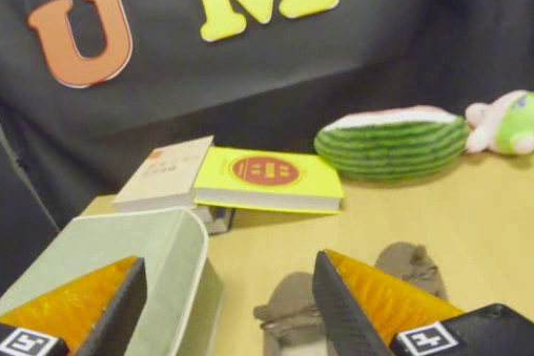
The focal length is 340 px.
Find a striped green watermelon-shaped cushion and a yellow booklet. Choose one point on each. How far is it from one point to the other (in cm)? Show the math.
Striped green watermelon-shaped cushion: pixel (395, 144), depth ≈ 55.4 cm
Yellow booklet: pixel (269, 181), depth ≈ 60.3 cm
Gap across the image ≈ 23.2 cm
Depth gap = 60.3 - 55.4 = 4.9 cm
Straight-line distance = √(gap across the image² + depth gap²) = √(23.2² + 4.9²) = 23.7 cm
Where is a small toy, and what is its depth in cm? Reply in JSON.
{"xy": [512, 121], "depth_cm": 47.8}
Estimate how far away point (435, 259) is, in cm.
37.1
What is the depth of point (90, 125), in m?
0.94
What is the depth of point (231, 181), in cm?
59.5
